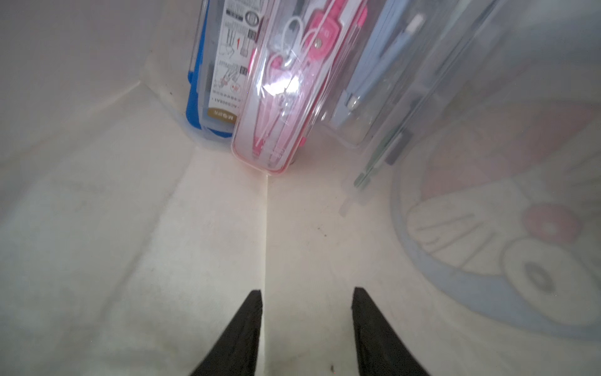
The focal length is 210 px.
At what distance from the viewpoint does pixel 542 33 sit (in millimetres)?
108

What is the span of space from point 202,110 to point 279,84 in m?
0.067

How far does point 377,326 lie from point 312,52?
13.5 centimetres

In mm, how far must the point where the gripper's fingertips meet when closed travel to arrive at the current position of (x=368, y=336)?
30

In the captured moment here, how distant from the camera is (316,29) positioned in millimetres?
122

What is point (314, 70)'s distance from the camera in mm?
133

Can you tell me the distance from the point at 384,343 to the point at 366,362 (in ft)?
0.070

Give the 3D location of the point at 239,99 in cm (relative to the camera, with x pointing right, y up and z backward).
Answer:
(-4.5, 5.9, -15.5)

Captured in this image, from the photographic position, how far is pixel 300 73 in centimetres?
13.5

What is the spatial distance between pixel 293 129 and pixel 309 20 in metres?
0.062

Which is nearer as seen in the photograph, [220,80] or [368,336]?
[368,336]

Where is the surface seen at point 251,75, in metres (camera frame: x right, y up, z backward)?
(-0.033, 0.070, -0.143)

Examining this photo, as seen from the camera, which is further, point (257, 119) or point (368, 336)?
point (257, 119)

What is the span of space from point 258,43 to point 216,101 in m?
0.051

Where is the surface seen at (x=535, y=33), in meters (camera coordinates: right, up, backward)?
(0.123, 0.074, -0.110)

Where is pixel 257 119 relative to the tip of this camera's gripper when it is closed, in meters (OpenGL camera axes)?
(-0.033, 0.096, -0.060)

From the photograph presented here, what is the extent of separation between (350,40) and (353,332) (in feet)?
0.473

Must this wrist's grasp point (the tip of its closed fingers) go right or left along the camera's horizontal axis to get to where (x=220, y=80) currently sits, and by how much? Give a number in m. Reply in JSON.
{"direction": "left", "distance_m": 0.058}

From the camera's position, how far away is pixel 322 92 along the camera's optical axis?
140mm

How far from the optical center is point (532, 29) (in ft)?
0.360

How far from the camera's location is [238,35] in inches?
5.32

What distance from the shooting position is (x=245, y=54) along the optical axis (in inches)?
5.55

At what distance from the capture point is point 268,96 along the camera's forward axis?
14.6 centimetres
